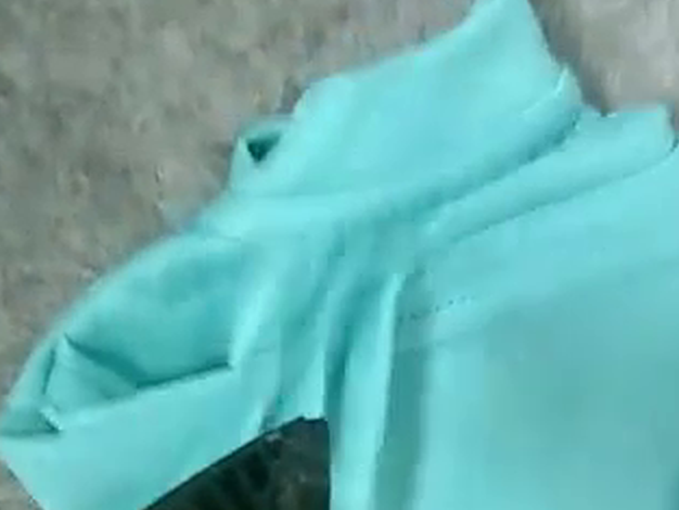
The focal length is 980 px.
**Question:** what depth is the spot at pixel x=139, y=255 at
Give it in centimetres.
**Answer:** 19.0 centimetres

**Question:** Work out how far the spot at pixel x=254, y=183 is from the camera's viewpoint. Give it in centimetres.
**Answer:** 17.4 centimetres

**Question:** In this picture, how far from the camera is the spot at pixel x=369, y=37 (centimetres)?
**Answer:** 17.9 centimetres

